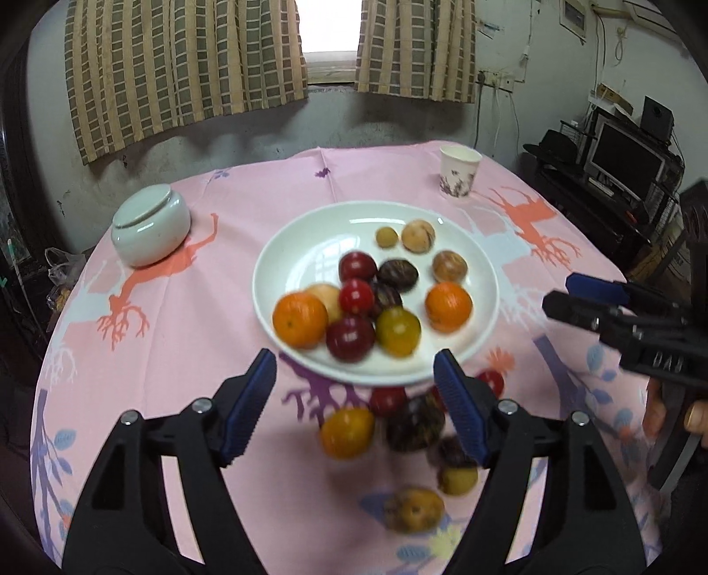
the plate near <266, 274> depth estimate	27.6 cm
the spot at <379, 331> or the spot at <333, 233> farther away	the spot at <333, 233>
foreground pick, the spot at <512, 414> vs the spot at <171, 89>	the spot at <512, 414>
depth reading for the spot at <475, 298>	27.1 cm
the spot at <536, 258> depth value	32.3 cm
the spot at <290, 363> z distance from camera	22.8 cm
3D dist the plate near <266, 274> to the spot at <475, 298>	22.4 cm
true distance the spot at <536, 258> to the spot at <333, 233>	28.6 cm
